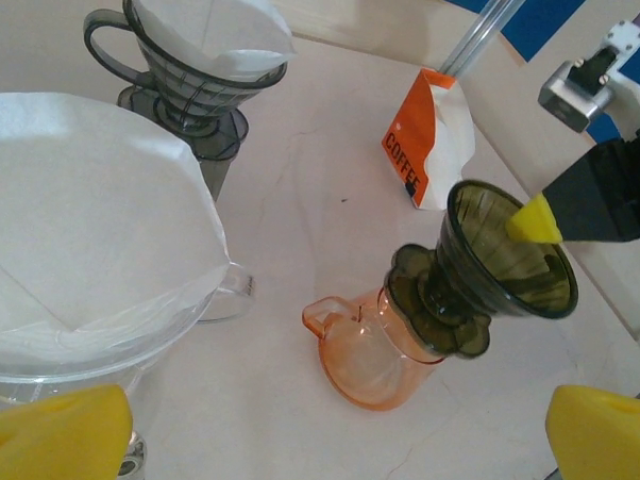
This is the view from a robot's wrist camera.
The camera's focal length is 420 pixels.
Measured in the wrist cam image, the coffee filter at (87, 230)'s vertical distance from the end effector's aim line is 0.5 inches up.
To line up with the coffee filter at (87, 230), the gripper must shift left.
Along the gripper's pointing direction, the coffee filter at (87, 230) lies ahead of the fingertips by 2.7 inches.
